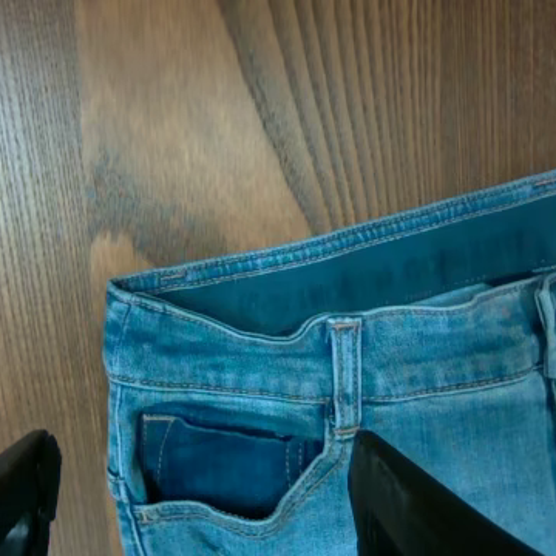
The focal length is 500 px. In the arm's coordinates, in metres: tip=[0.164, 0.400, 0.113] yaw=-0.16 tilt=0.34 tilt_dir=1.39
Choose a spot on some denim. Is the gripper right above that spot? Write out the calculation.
Denim: pixel (379, 326)
Where the gripper would land: (202, 331)
Offset right in the image ≈ 0.074 m
Offset up in the image ≈ 0.002 m
Image right, in the arm's axes = (cos(yaw), sin(yaw)) = (cos(-0.16), sin(-0.16)) = (0.987, -0.159)
Image up, in the arm's axes = (-sin(yaw), cos(yaw)) = (0.159, 0.987)
Move = offset right × image right + offset up × image up = 0.074 × (0.987, -0.159) + 0.002 × (0.159, 0.987) = (0.073, -0.010) m
Target = tip + move = (0.164, 0.400) + (0.073, -0.010) = (0.237, 0.390) m
Distance to move = √(0.073² + (-0.010)²) = 0.074 m
Lined up (within 0.02 m)? 0.074 ≥ 0.02, so no
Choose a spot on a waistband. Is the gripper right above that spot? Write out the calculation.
Waistband: pixel (221, 322)
Where the gripper would land: (202, 331)
Offset right in the image ≈ 0.009 m
Offset up in the image ≈ 0.003 m
Image right, in the arm's axes = (cos(yaw), sin(yaw)) = (cos(-0.16), sin(-0.16)) = (0.987, -0.159)
Image up, in the arm's axes = (-sin(yaw), cos(yaw)) = (0.159, 0.987)
Move = offset right × image right + offset up × image up = 0.009 × (0.987, -0.159) + 0.003 × (0.159, 0.987) = (0.009, 0.002) m
Target = tip + move = (0.164, 0.400) + (0.009, 0.002) = (0.173, 0.402) m
Distance to move = √(0.009² + 0.002²) = 0.009 m
Lined up (within 0.02 m)? 0.009 < 0.02, so yes
